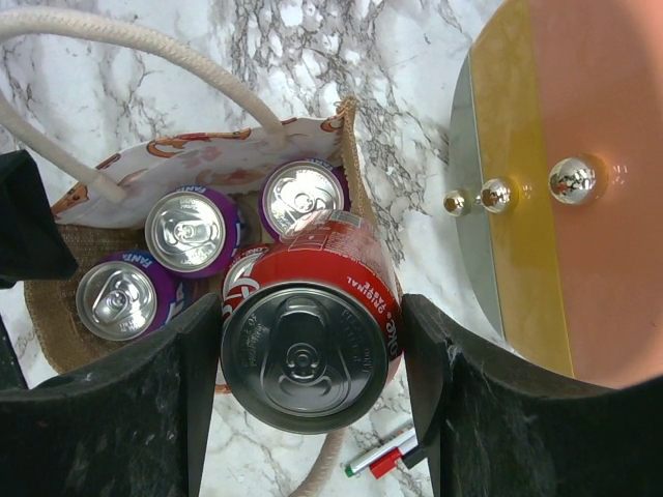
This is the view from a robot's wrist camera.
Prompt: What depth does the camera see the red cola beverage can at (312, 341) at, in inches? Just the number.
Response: 4.9

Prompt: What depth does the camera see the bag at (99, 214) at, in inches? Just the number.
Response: 10.9

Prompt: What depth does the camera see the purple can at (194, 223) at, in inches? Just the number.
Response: 10.6

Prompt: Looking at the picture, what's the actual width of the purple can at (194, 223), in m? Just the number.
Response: 0.062

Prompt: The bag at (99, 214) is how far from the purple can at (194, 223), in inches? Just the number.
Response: 2.7

